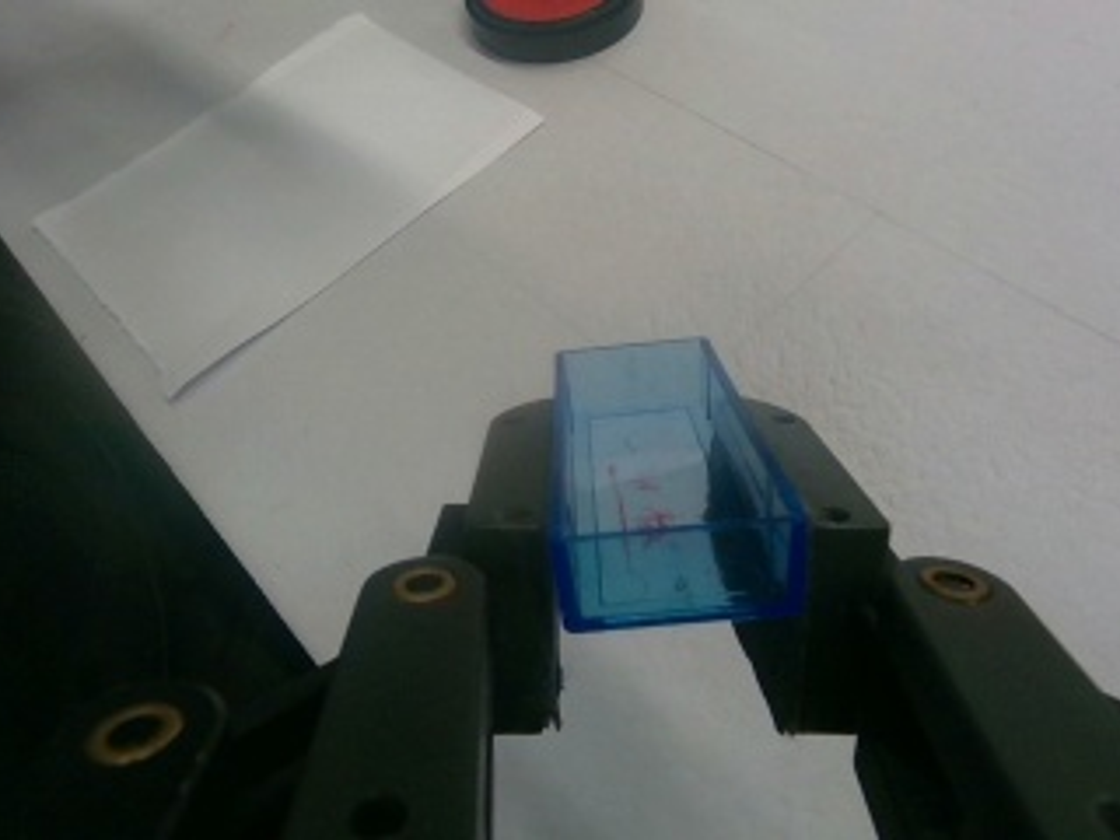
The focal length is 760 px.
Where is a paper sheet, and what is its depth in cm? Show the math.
Position in the image: (299, 173)
Edges: (109, 306), (441, 67)
Span in pixels = √((441 − 109)² + (306 − 67)²) = 409 px
Actual span ≈ 14.6 cm
Distance from the camera = focal length × actual span ÷ span in pixels = 760 × 14.6 ÷ 409 = 27.1 cm
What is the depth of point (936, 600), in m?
0.069
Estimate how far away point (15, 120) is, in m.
0.301
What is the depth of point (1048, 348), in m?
0.198
